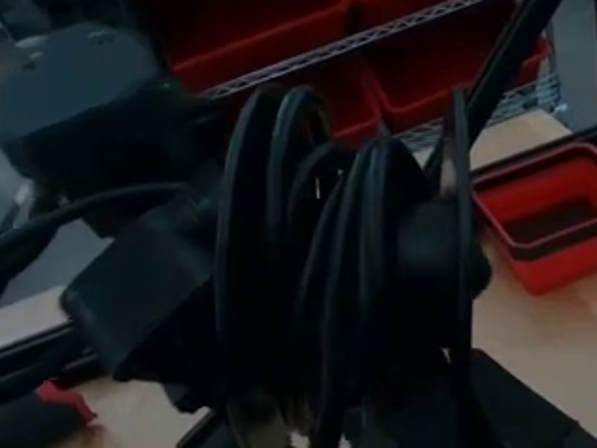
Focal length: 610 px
Work out how far the surface at x=91, y=309 is from the camera's viewpoint. Use m. No need to be exact.
Answer:
Approximately 0.20 m
Work out how far the surface at x=488, y=348 is from the camera's viewpoint. Use m. No need to be exact.
Answer:
Approximately 0.41 m
Work out how far the surface at x=509, y=65 is from the camera's viewpoint. Use m. No need to be exact.
Answer:
Approximately 0.46 m
Work out how far the surface at x=412, y=413 is from the camera's viewpoint. Use m. No need to be exact.
Answer:
Approximately 0.07 m
Work out how far the surface at x=575, y=61 is from the camera's viewpoint. Use m. No need to be exact.
Answer:
Approximately 2.50 m
Work out how far the surface at x=12, y=197 is from the camera's viewpoint. Use m. No need to be exact.
Answer:
Approximately 3.34 m
How far is the surface at x=475, y=373 from where the picture was taken in m? No need to be exact.
Answer:
Approximately 0.09 m
Not the pixel distance, the real one: how far is the surface at x=488, y=348 from the surface at x=91, y=309 in m? No need to be exact.
Answer:
Approximately 0.30 m
